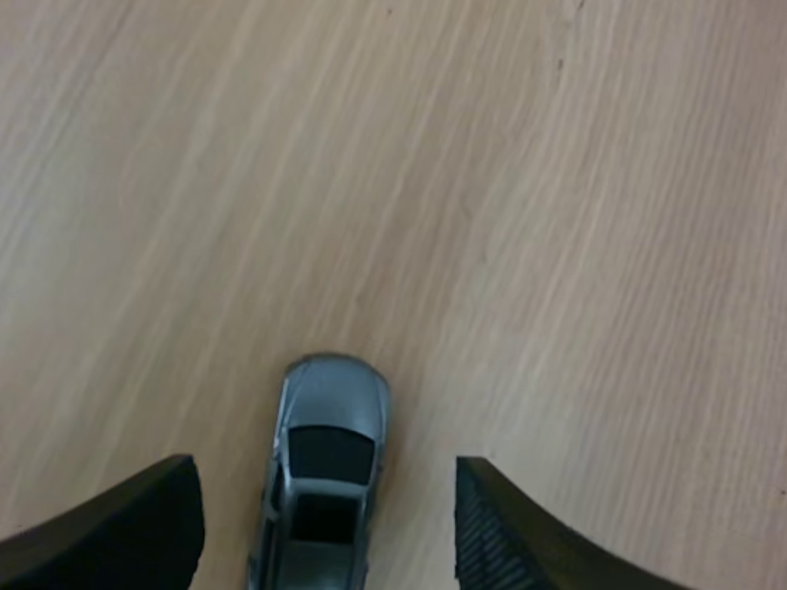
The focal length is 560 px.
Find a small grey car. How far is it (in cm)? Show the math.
Position in the image: (319, 514)
Endpoints: (262, 497), (371, 512)
Size in the image = √((371 - 262)² + (512 - 497)²) = 110 px
True size ≈ 2.4 cm
Distance from the camera = focal length · true size / size in the image = 560 · 2.4 / 110 = 12.2 cm
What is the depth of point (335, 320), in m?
0.145
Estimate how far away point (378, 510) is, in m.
0.143
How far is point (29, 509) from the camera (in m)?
0.128
